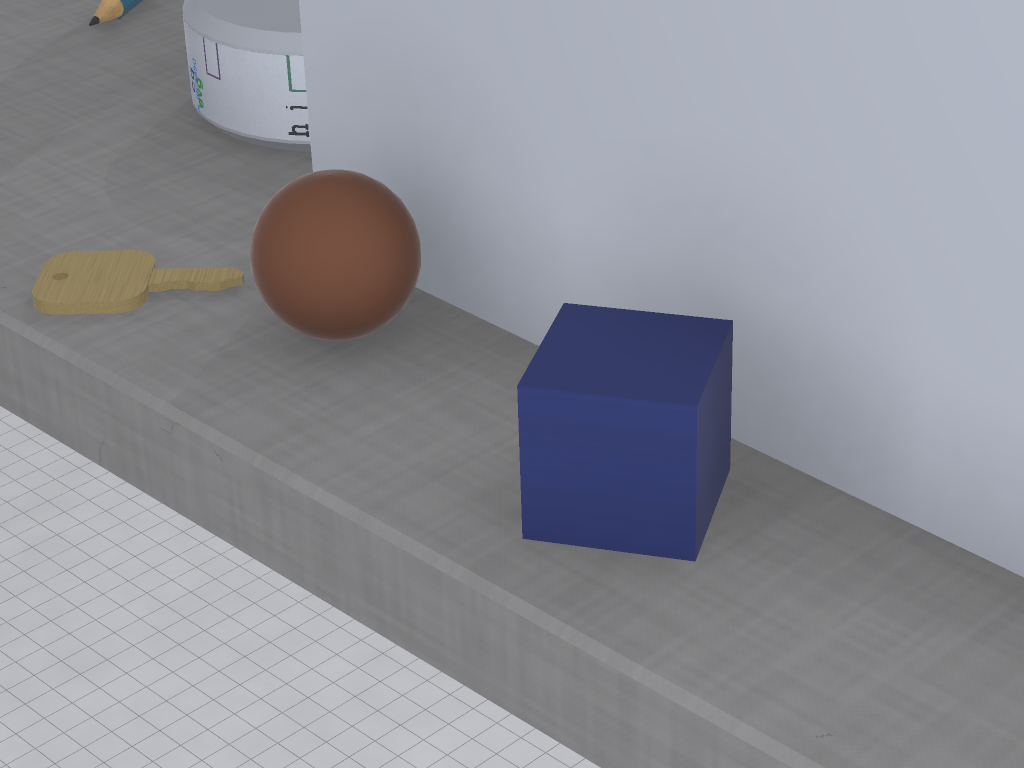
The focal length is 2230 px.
Quick check: how far is the cube at pixel 626,430 from the ball at pixel 335,255 (m)? Roughly is fine. Tell me briefly.
About 0.10 metres apart.

Quick check: how far is the key at pixel 117,281 from point 718,260 (m)? Roughly is fine. Tell me briefly.
About 0.16 metres apart.

Quick check: how far is point 492,391 from point 935,26 (m)? Roughly is fine. Tell me briefly.
About 0.15 metres apart.

Quick check: how far is point 554,344 from point 270,225 (m)? Roughly is fine. Tell me briefly.
About 0.09 metres apart.

Quick check: how far is point 201,629 from point 356,183 (m)? Roughly is fine. Tell me briefly.
About 1.54 metres apart.

